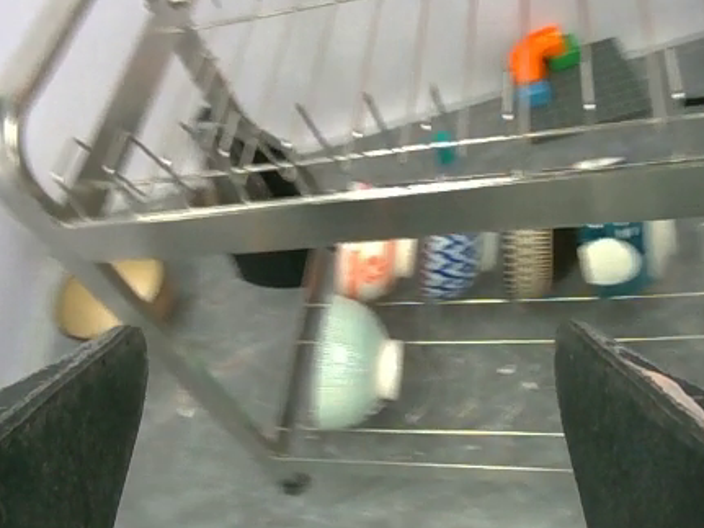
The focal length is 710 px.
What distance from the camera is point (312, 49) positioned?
0.805 m

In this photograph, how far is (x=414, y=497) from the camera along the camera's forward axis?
58.5 centimetres

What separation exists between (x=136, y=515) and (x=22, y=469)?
62.0 cm

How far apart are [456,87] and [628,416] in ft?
2.552

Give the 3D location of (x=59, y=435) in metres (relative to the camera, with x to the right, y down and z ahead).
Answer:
(-0.044, 0.026, 0.106)

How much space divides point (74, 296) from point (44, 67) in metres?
0.474

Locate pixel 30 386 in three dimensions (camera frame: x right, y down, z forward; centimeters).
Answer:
(-4.9, 1.9, 10.8)

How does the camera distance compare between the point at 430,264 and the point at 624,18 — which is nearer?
the point at 430,264

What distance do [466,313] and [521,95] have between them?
0.275 m

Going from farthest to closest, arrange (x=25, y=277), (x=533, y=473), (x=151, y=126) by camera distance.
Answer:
1. (x=25, y=277)
2. (x=151, y=126)
3. (x=533, y=473)

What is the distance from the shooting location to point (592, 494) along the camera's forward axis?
12.6cm

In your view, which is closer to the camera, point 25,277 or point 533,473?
point 533,473

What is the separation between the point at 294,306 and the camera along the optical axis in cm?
74.2

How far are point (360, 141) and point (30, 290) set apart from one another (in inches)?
18.14

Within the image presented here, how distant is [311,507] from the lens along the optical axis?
1.996 ft

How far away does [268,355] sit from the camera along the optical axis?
2.343ft

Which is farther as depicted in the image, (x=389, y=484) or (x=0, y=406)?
(x=389, y=484)

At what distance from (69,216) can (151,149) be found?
54.9 cm

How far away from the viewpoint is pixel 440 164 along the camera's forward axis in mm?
792

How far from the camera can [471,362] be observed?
640 millimetres

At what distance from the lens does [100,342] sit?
12.8 centimetres

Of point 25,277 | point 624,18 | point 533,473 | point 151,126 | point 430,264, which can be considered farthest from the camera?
point 25,277

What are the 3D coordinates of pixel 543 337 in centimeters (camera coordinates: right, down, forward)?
(17.1, 6.5, 63.0)
